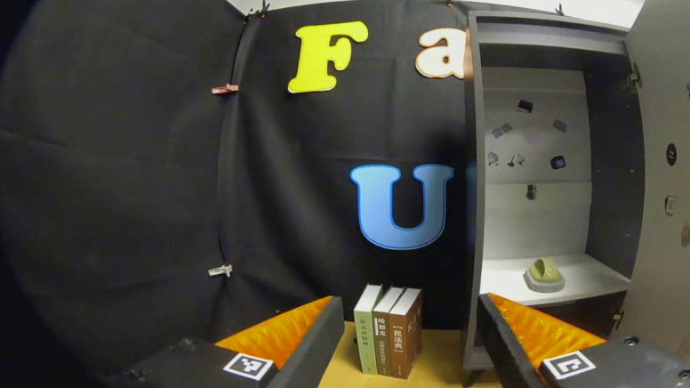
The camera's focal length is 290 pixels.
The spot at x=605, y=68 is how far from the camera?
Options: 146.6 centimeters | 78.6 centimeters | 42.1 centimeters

42.1 centimeters

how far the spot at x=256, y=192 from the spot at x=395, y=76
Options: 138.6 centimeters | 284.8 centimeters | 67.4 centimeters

67.4 centimeters

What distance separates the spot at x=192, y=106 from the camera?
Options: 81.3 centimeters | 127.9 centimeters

81.3 centimeters

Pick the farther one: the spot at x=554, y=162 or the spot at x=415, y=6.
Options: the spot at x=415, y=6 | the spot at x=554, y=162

the spot at x=415, y=6

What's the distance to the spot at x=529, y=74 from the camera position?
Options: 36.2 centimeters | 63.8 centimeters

63.8 centimeters

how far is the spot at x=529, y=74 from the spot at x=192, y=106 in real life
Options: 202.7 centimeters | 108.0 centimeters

108.0 centimeters

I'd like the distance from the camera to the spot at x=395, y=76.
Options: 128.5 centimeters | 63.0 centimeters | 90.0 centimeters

90.0 centimeters

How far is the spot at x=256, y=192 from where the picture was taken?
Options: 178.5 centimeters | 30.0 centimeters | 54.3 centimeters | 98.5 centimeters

98.5 centimeters

